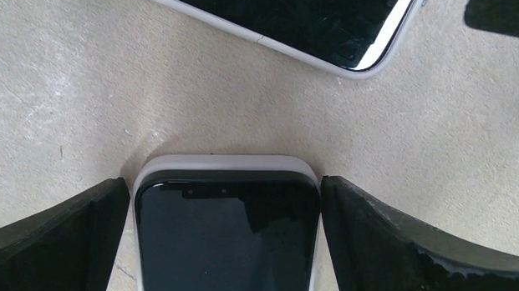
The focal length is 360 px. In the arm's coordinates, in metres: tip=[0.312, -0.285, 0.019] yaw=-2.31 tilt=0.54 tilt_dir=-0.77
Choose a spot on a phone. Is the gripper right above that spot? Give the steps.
Phone: pixel (226, 254)
Where the gripper would land: (224, 184)
Offset right in the picture ≈ 0.000 m
Offset up in the picture ≈ -0.027 m
Picture right, in the arm's axes = (cos(yaw), sin(yaw)) = (cos(-2.31), sin(-2.31)) = (-0.674, -0.739)
Picture up, in the arm's axes = (-sin(yaw), cos(yaw)) = (0.739, -0.674)
Move = offset right · picture right + offset up · picture up = 0.000 · (-0.674, -0.739) + (-0.027) · (0.739, -0.674) = (-0.020, 0.018) m
New position = tip + move = (0.312, -0.285) + (-0.020, 0.018) = (0.292, -0.267) m
Length of the move = √((-0.020)² + 0.018²) = 0.027 m
Lined up (within 0.02 m)? 0.027 ≥ 0.02, so no
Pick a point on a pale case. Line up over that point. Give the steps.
Pale case: pixel (226, 164)
Where the gripper would land: (224, 184)
Offset right in the picture ≈ 0.000 m
Offset up in the picture ≈ 0.010 m
Picture right, in the arm's axes = (cos(yaw), sin(yaw)) = (cos(-2.31), sin(-2.31)) = (-0.674, -0.739)
Picture up, in the arm's axes = (-sin(yaw), cos(yaw)) = (0.739, -0.674)
Move = offset right · picture right + offset up · picture up = 0.000 · (-0.674, -0.739) + 0.010 · (0.739, -0.674) = (0.007, -0.007) m
New position = tip + move = (0.312, -0.285) + (0.007, -0.007) = (0.319, -0.292) m
Length of the move = √(0.007² + (-0.007)²) = 0.010 m
Lined up before the move (within 0.02 m)? 0.010 < 0.02, so yes
